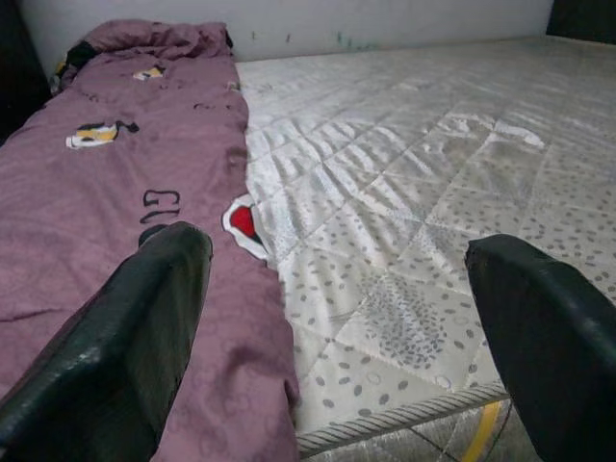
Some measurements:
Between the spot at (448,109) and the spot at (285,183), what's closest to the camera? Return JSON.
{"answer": "spot at (285,183)"}

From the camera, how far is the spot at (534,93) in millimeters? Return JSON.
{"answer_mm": 889}

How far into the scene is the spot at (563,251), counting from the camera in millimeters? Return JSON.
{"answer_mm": 396}

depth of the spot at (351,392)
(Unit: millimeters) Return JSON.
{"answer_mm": 272}

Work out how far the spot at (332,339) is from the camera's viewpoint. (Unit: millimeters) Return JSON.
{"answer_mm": 312}

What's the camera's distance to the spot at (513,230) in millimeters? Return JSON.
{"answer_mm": 431}

